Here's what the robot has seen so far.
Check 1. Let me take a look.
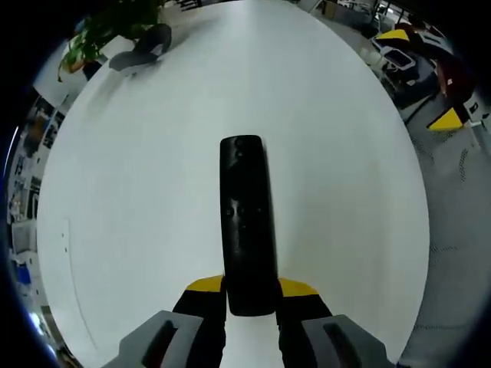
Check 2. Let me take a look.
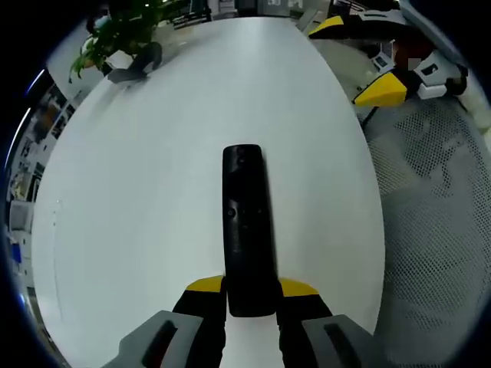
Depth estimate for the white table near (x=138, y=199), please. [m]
0.150 metres

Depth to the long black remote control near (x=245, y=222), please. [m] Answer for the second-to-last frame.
0.115 metres

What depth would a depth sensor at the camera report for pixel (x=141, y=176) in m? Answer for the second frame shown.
0.159 metres

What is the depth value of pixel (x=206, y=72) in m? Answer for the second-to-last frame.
0.179 metres

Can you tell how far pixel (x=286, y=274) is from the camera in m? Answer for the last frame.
0.123 metres

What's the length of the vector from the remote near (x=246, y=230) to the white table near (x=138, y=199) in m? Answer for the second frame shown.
0.131 metres

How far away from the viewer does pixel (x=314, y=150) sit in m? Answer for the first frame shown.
0.143 metres

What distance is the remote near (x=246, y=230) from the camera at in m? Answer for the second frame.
0.117 metres

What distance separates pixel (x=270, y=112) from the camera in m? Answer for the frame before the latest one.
0.155 metres

